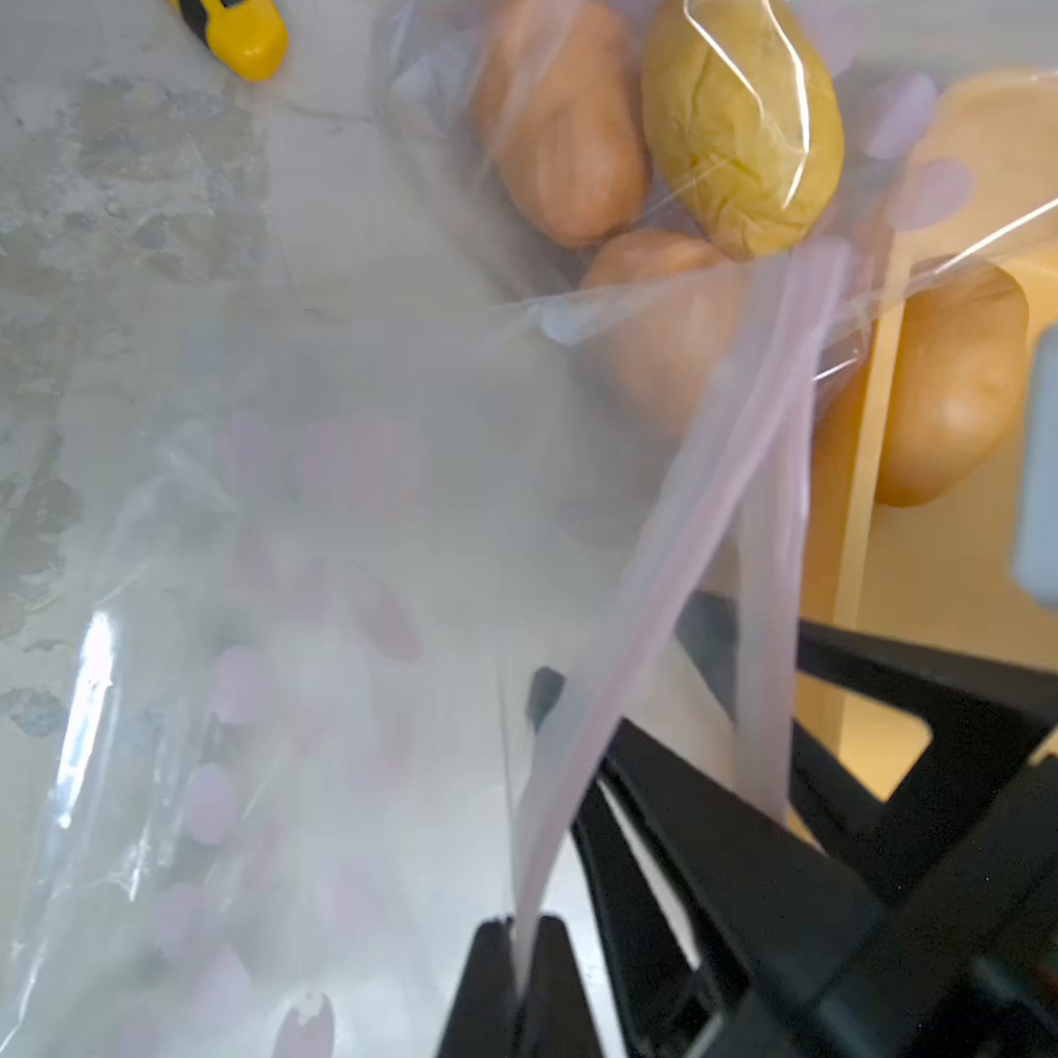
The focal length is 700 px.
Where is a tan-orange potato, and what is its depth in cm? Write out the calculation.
Location: (556, 87)
Edge pixels: (473, 125), (637, 106)
Apparent size = sqrt((637 - 473)^2 + (125 - 106)^2) = 165 px
True size ≈ 6.1 cm
Depth = focal length * true size / apparent size = 700 * 6.1 / 165 = 25.9 cm
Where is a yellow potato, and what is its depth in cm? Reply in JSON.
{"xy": [744, 130], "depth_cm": 22.4}
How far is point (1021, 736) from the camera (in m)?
0.12
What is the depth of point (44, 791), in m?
0.25
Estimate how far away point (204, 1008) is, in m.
0.26
